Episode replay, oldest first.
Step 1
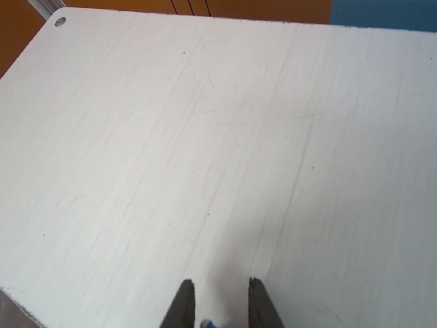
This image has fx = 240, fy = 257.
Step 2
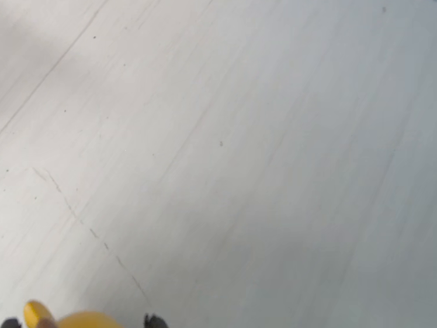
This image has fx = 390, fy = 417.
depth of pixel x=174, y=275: 4.9 inches.
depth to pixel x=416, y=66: 6.6 inches.
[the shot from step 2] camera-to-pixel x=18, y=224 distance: 4.6 inches.
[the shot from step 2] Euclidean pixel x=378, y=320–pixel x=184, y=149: 2.7 inches.
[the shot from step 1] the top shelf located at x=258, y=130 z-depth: 5.1 inches.
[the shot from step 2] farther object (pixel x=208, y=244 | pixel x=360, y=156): Pixel x=360, y=156.
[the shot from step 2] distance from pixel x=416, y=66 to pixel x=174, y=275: 4.4 inches.
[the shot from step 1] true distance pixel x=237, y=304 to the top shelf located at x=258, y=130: 3.0 inches.
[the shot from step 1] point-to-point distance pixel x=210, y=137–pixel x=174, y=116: 1.2 inches.
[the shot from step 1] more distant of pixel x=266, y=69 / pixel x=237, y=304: Pixel x=266, y=69.
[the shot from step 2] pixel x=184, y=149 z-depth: 5.4 inches.
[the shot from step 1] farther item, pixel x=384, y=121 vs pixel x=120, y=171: Pixel x=120, y=171.
